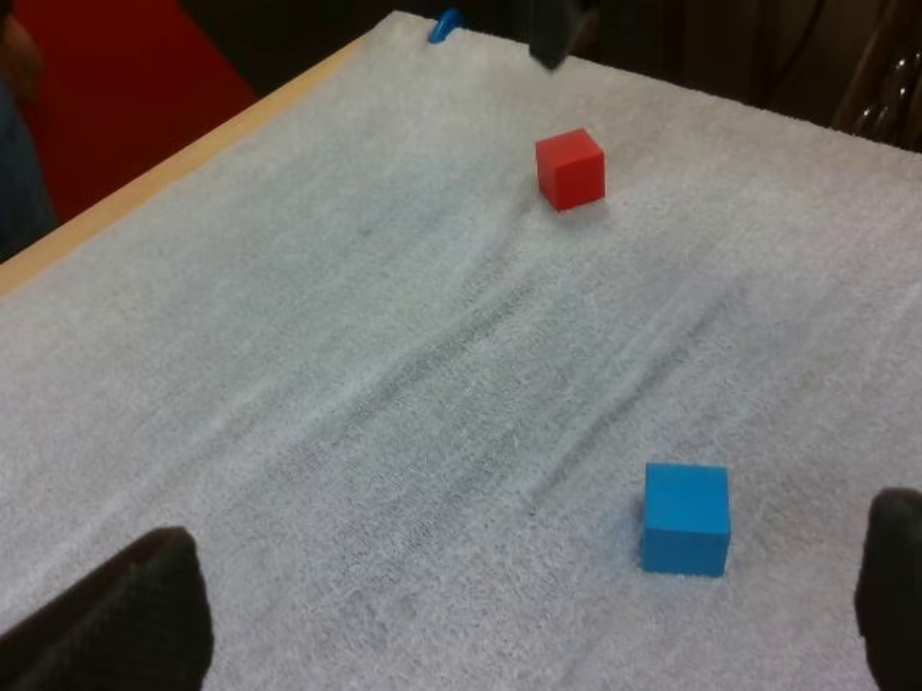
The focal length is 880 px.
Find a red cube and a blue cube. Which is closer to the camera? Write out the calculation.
Red cube: pixel (571, 159), depth ~ 63.0 cm
Blue cube: pixel (686, 510), depth ~ 41.9 cm
Compare the depths: 41.9 < 63.0
Closer to the camera: blue cube
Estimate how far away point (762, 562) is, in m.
0.437
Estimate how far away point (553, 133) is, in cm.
72.6
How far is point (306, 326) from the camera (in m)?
0.597
